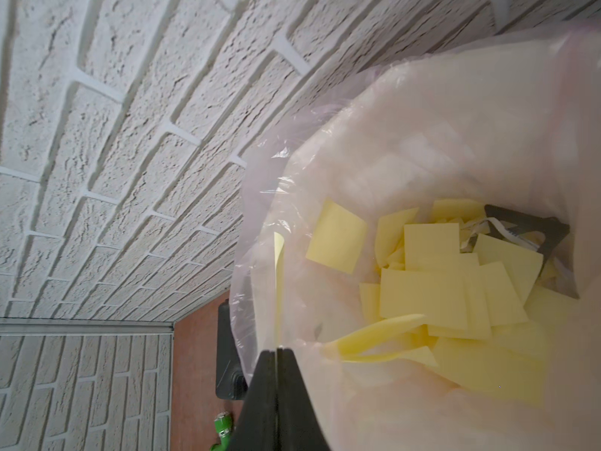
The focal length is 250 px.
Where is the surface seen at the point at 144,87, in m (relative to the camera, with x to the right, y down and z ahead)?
(-0.159, -0.131, 0.243)

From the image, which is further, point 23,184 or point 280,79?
point 23,184

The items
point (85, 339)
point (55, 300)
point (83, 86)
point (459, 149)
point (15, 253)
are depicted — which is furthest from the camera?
point (85, 339)

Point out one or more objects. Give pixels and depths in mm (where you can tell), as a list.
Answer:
- sticky note [278,280]
- liner [437,117]: 173 mm

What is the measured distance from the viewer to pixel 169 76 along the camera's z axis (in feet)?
0.79

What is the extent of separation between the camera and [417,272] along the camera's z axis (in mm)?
272

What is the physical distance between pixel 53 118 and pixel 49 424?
797 mm

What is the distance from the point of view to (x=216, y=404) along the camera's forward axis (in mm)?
677

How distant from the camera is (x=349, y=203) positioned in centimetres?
23.9

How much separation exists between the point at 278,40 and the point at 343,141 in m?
0.13

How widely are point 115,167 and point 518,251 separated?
452 mm

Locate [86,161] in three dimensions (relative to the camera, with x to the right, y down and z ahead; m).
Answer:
(-0.270, -0.075, 0.295)

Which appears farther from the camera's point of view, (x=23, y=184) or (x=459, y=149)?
(x=23, y=184)

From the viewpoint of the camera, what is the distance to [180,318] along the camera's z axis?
2.964 feet

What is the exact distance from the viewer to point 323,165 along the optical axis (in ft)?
0.66

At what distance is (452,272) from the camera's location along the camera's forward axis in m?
0.26

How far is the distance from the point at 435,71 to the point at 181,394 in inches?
39.95

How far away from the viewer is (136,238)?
0.45m
